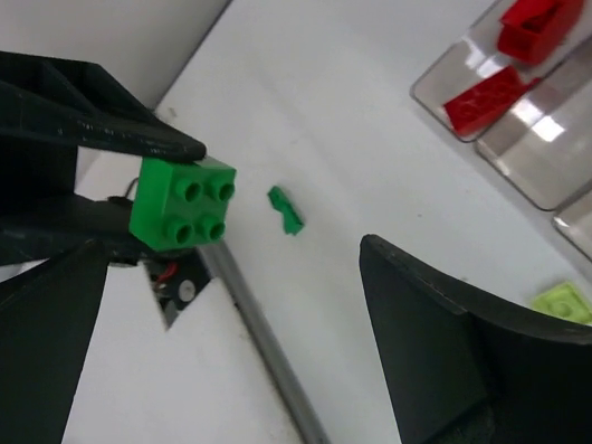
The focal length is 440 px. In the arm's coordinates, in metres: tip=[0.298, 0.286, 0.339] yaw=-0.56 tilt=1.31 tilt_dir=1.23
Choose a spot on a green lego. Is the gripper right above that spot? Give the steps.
Green lego: at (182, 199)
Where the gripper would land: (480, 306)
Gap right in the picture ≈ -0.014 m
Gap up in the picture ≈ 0.017 m
Picture right, in the arm's axes = (cos(yaw), sin(yaw)) = (cos(-0.56), sin(-0.56)) = (0.847, -0.531)
Picture up, in the arm's axes = (-sin(yaw), cos(yaw)) = (0.531, 0.847)
Move = gap right × picture right + gap up × picture up = -0.014 × (0.847, -0.531) + 0.017 × (0.531, 0.847) = (-0.003, 0.022) m
Target = tip + move = (0.298, 0.286) + (-0.003, 0.022) = (0.295, 0.308) m
Length of the move = √((-0.003)² + 0.022²) = 0.022 m
Lined up (within 0.02 m)? 0.022 ≥ 0.02, so no
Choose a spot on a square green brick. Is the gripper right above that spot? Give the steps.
Square green brick: at (564, 302)
Where the gripper would land: (480, 306)
Gap right in the picture ≈ 0.062 m
Gap up in the picture ≈ -0.003 m
Picture right, in the arm's axes = (cos(yaw), sin(yaw)) = (cos(-0.56), sin(-0.56)) = (0.847, -0.531)
Picture up, in the arm's axes = (-sin(yaw), cos(yaw)) = (0.531, 0.847)
Move = gap right × picture right + gap up × picture up = 0.062 × (0.847, -0.531) + (-0.003) × (0.531, 0.847) = (0.051, -0.035) m
Target = tip + move = (0.298, 0.286) + (0.051, -0.035) = (0.349, 0.251) m
Length of the move = √(0.051² + (-0.035)²) = 0.062 m
Lined up (within 0.02 m)? 0.062 ≥ 0.02, so no
